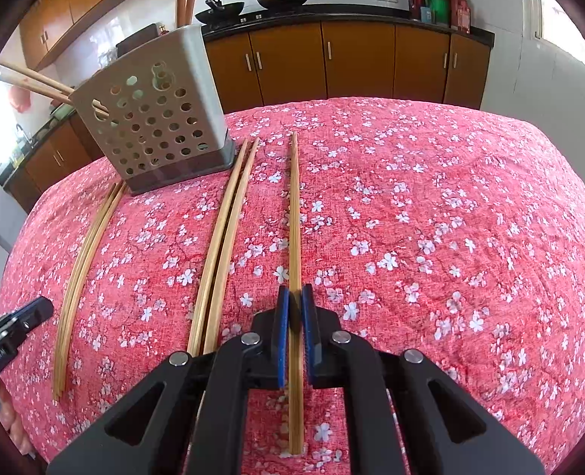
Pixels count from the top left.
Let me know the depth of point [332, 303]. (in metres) 0.126 m.
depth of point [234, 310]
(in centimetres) 13.0 cm.
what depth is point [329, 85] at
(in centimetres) 113.1 cm.
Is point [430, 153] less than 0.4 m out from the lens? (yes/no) Yes.
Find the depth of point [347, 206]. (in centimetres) 16.7 cm.
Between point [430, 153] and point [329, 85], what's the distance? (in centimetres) 122.6 cm.
